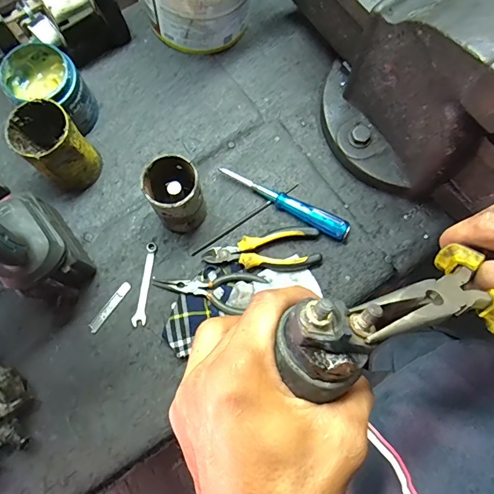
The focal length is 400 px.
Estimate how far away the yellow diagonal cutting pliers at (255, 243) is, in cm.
54.0
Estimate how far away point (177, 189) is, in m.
0.478
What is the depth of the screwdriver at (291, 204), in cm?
55.4
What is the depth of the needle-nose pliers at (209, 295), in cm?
53.2
